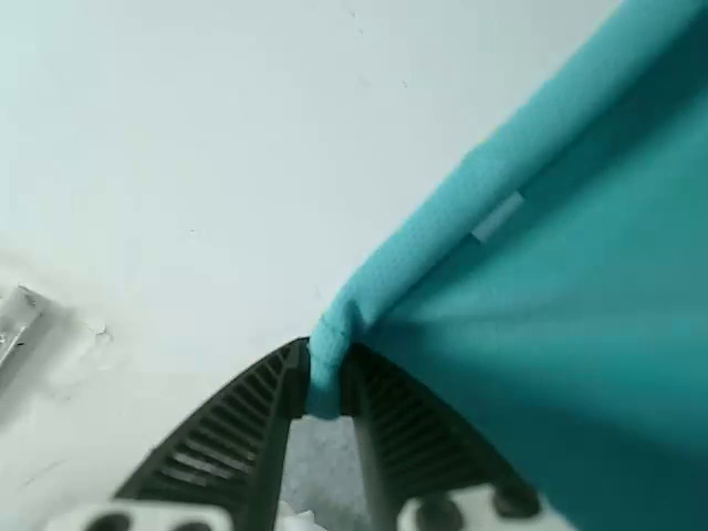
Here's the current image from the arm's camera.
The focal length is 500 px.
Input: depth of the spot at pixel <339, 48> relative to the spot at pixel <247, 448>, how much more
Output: 0.293m
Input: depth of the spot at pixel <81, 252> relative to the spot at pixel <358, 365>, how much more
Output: 0.341m
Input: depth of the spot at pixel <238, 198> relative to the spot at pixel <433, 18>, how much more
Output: 0.058m
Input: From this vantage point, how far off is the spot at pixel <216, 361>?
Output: 0.517m
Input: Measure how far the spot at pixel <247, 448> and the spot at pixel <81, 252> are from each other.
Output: 0.439m
